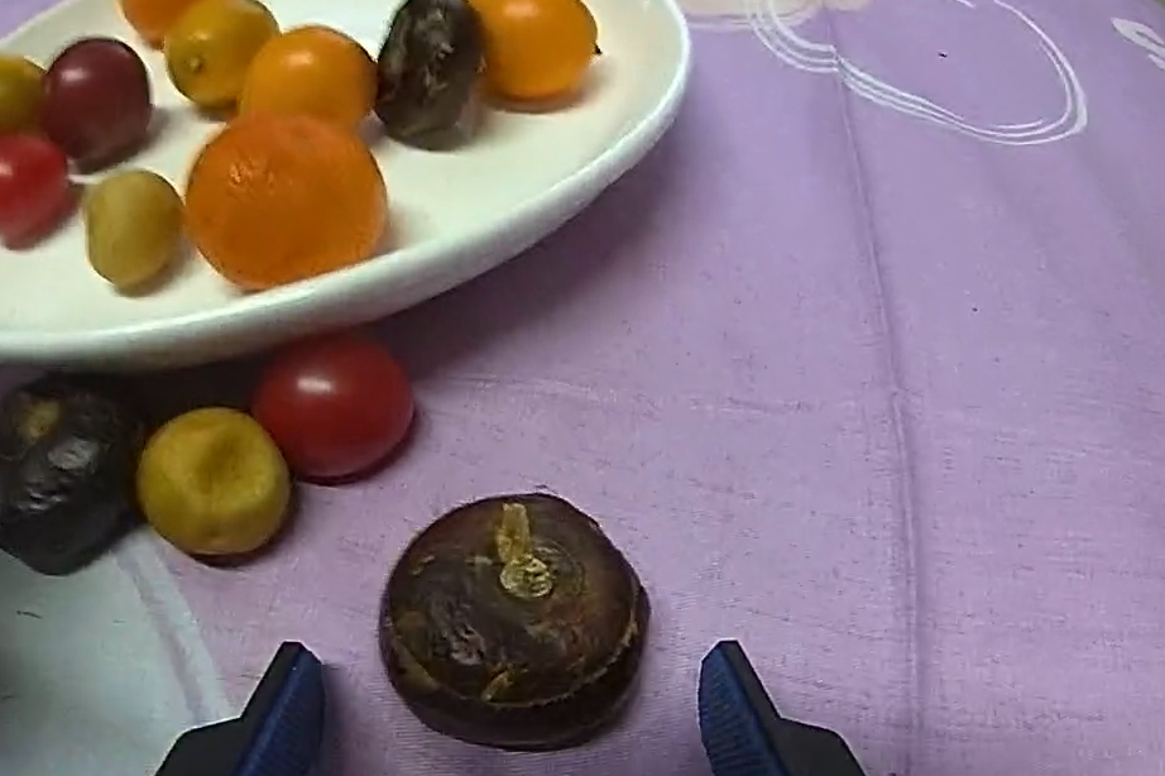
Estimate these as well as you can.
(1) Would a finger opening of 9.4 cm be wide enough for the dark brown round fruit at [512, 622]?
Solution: yep
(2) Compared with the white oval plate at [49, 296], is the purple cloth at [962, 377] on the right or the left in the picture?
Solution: right
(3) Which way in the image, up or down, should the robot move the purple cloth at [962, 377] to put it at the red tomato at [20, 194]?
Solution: up
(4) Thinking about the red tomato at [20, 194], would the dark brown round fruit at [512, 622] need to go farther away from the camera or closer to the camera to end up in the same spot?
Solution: farther
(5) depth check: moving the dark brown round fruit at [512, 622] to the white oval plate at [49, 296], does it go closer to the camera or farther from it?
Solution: farther
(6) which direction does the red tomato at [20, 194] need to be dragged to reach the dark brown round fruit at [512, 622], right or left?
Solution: right
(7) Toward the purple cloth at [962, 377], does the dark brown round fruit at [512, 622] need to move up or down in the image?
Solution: up
